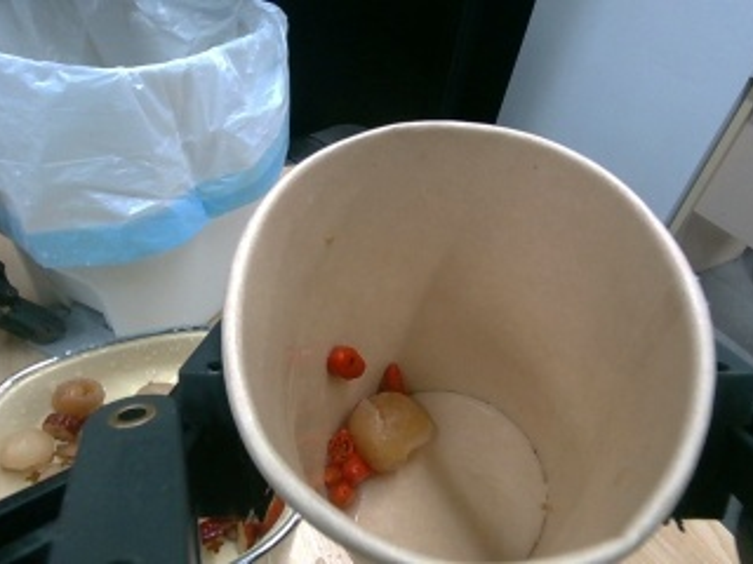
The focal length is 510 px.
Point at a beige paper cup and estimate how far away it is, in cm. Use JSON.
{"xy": [450, 250], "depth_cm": 12.1}
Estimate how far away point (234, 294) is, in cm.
7.0
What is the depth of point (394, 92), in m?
1.71
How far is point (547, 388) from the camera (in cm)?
12.5
